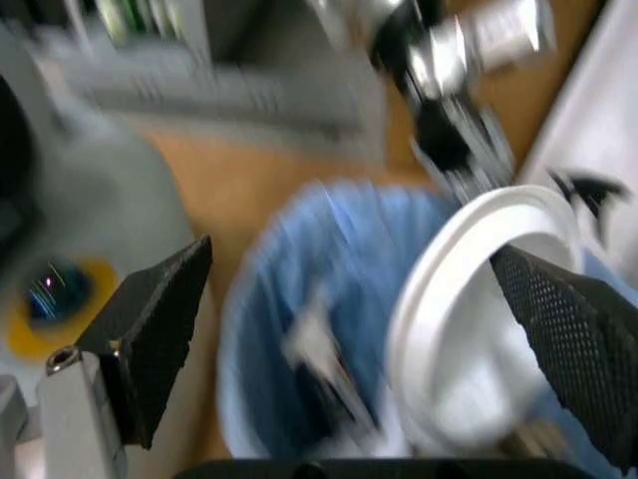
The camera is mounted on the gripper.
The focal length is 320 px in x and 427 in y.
(1) Which of the two, the spot at pixel 140,417 or the spot at pixel 295,334, is further from the camera?
Solution: spot at pixel 295,334
(2) How far away from the viewer does the spot at pixel 603,51 sit (centimetres)?
Solution: 48.4
(3) Looking at this photo, would you say the spot at pixel 414,164 is nearer to the camera than the spot at pixel 560,152? Reply YES or NO.
Solution: NO
